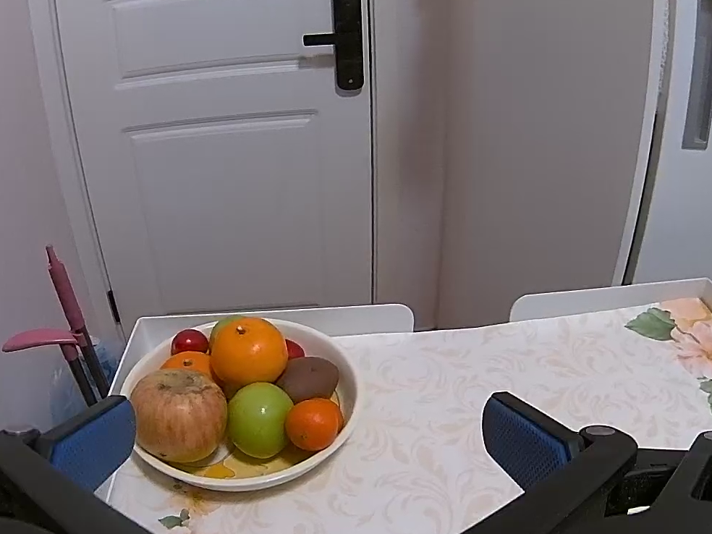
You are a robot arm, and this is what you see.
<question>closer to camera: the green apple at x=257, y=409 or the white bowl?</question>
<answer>The green apple</answer>
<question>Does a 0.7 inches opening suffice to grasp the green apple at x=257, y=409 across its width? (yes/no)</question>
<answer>No</answer>
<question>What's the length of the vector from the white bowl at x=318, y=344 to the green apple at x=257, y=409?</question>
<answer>4.9 inches</answer>
